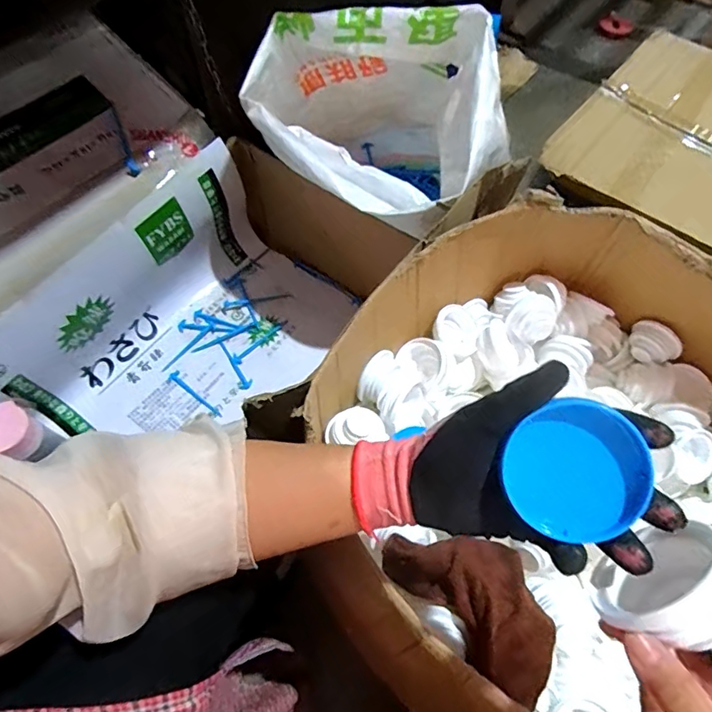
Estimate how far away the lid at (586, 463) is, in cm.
29.3
